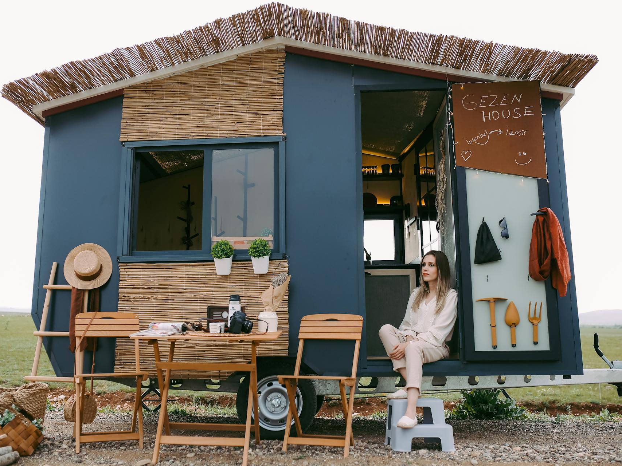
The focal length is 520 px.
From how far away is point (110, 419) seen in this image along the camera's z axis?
218 inches

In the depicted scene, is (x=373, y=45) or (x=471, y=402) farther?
(x=471, y=402)

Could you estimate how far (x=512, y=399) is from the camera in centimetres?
625

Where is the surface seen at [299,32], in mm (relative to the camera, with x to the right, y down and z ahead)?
(-100, -1697, 4355)

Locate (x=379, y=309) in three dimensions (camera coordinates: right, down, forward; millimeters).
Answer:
(716, 804, 5453)

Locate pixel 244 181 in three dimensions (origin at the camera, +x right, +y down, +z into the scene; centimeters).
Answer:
(-58, -45, 451)

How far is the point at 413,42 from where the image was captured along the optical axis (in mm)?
4206

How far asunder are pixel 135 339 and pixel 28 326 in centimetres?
1177

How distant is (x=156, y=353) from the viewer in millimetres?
3596

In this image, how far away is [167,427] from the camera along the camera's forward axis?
374 centimetres

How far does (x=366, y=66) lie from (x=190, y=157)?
3.05 metres

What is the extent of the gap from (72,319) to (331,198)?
2377mm

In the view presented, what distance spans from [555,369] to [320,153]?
259 centimetres

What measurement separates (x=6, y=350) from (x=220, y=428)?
10276 mm

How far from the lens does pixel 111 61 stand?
434cm

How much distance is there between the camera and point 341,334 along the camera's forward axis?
383cm

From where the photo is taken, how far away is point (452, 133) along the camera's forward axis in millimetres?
4503

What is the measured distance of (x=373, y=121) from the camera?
6.00 m

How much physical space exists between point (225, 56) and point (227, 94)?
0.35m

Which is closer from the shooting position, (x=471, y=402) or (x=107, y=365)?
(x=107, y=365)
